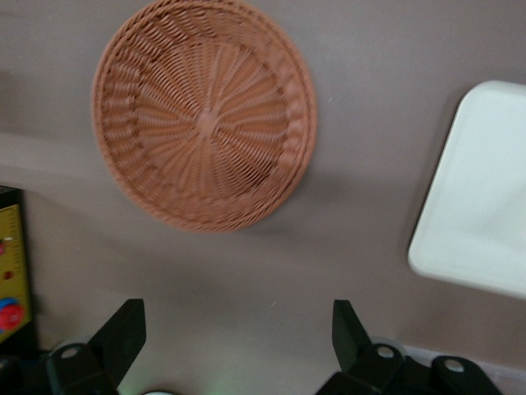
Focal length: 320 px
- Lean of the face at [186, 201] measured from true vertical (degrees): 34
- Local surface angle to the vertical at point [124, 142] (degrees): 35
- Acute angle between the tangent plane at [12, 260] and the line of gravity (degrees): 1
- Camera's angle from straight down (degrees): 18
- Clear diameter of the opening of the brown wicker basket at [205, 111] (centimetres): 27
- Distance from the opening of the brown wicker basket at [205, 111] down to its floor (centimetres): 5
